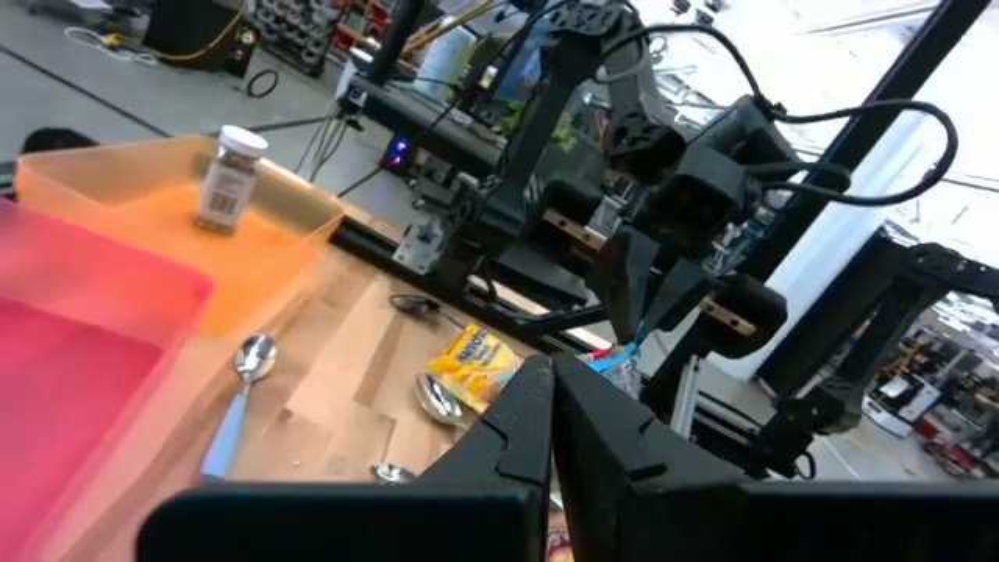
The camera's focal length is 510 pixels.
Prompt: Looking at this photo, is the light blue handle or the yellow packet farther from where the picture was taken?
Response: yellow packet

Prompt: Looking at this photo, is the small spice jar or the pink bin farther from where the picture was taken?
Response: small spice jar

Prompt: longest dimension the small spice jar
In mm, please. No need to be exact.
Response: 114

